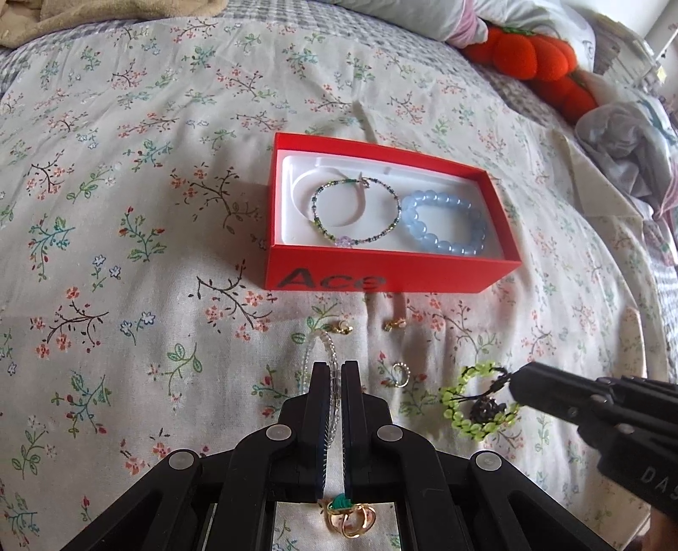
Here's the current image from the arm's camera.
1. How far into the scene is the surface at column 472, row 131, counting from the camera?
16.0 inches
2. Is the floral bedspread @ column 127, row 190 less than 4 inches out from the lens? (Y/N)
N
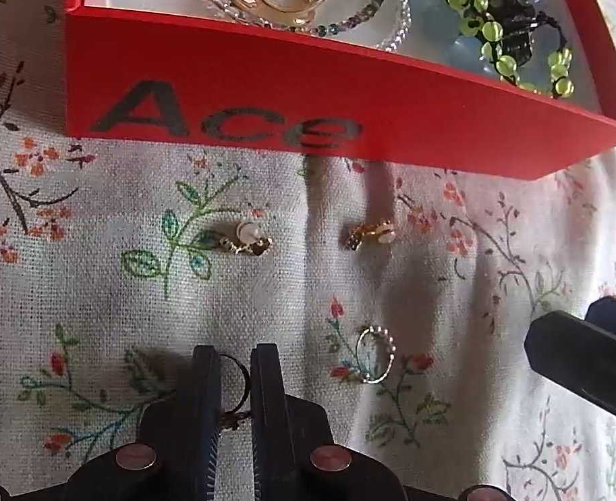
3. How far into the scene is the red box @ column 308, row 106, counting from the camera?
4.6 inches
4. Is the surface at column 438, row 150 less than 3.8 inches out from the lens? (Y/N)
N
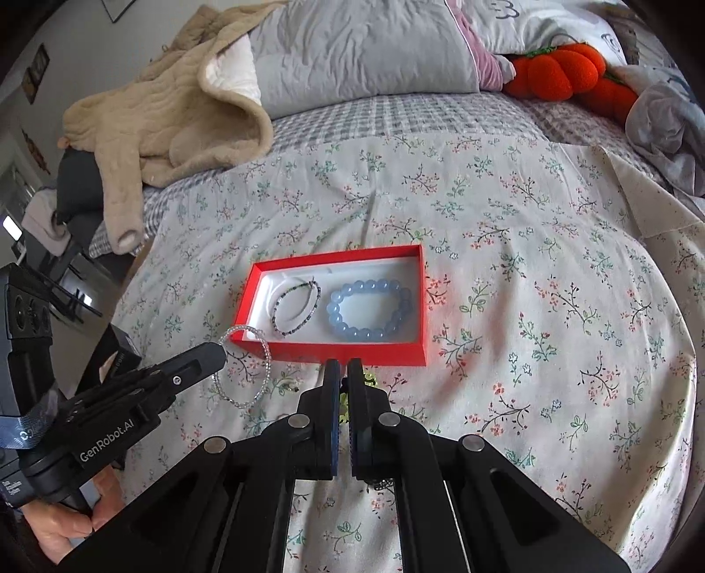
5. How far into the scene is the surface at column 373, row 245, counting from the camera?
12.4 inches
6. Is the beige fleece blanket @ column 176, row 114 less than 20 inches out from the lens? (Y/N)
N
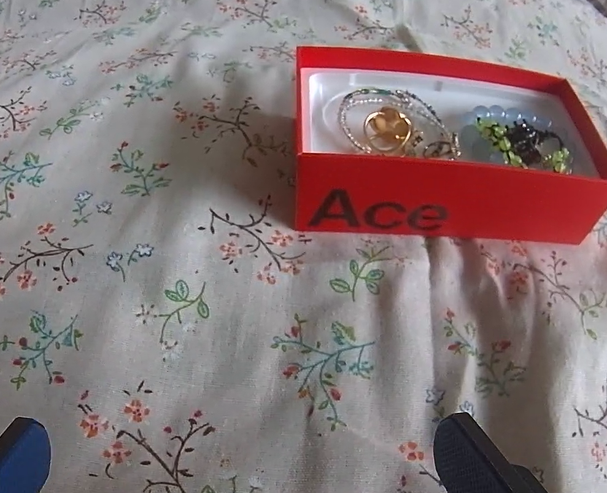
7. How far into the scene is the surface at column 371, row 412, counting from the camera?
7.2 inches
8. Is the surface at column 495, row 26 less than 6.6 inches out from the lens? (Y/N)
N
